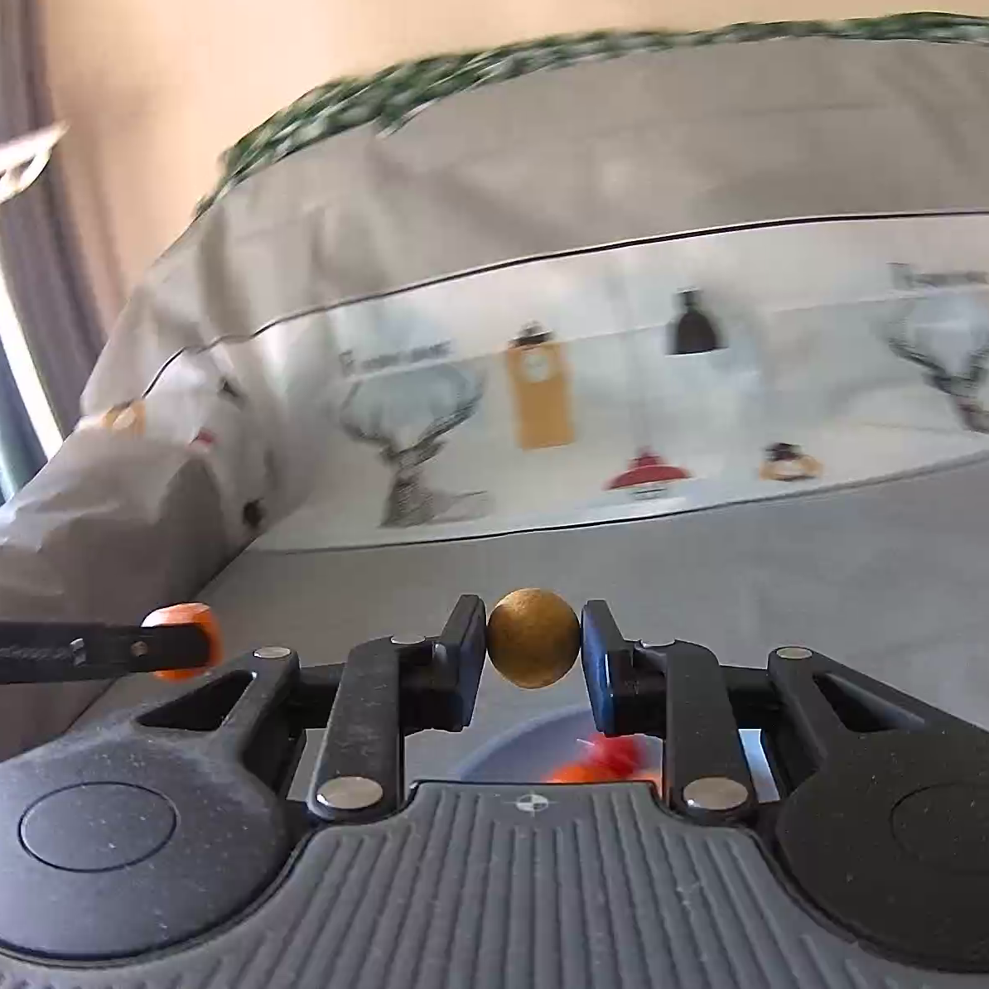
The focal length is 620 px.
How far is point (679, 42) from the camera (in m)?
0.60
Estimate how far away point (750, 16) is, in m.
0.62
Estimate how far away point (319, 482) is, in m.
0.71
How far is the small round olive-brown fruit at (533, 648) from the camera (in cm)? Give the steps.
Real span ≈ 2.3 cm
Opposite edges: (533, 588), (533, 688)
Span in pixels = 688 − 588 = 100 px
Distance from the camera = focal length × real span / span in pixels = 620 × 2.3 / 100 = 14.3 cm
